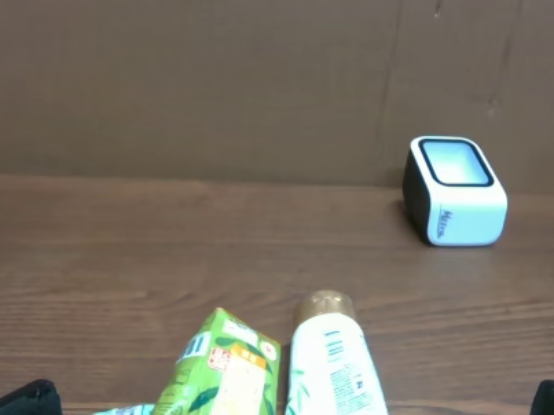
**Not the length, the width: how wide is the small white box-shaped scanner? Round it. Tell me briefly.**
Around 11 cm across.

